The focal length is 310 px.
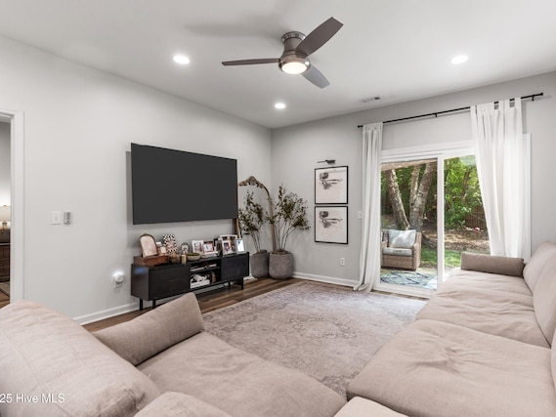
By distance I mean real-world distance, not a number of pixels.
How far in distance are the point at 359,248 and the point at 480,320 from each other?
277 centimetres

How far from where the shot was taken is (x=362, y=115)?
15.4 feet

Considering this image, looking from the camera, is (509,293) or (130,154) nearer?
(509,293)

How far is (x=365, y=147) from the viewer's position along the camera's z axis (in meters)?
4.54

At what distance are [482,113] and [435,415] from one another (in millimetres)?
3659

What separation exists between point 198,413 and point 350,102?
14.2ft

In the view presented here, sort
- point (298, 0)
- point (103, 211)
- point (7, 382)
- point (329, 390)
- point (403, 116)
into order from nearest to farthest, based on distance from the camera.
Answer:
1. point (7, 382)
2. point (329, 390)
3. point (298, 0)
4. point (103, 211)
5. point (403, 116)

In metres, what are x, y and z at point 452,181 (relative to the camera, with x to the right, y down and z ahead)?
(2.32, -0.36, 3.96)

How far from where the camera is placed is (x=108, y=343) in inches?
54.0

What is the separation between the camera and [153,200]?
3773 mm

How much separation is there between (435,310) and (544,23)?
2496mm

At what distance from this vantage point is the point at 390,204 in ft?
14.7

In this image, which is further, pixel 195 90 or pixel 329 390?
pixel 195 90

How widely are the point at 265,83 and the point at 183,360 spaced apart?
316cm

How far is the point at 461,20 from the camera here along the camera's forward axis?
2.39m

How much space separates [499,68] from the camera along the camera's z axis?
3.20 m

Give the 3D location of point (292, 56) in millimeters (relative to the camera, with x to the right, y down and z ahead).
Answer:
(125, -1259, 2522)

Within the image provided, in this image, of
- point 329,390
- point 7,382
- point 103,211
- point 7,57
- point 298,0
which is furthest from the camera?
point 103,211

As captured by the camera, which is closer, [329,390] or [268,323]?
[329,390]

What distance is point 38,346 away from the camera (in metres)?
0.82

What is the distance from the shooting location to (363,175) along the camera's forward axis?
4563 millimetres

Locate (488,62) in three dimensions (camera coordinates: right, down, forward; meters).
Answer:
(2.17, -1.50, 3.08)

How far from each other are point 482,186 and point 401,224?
115cm
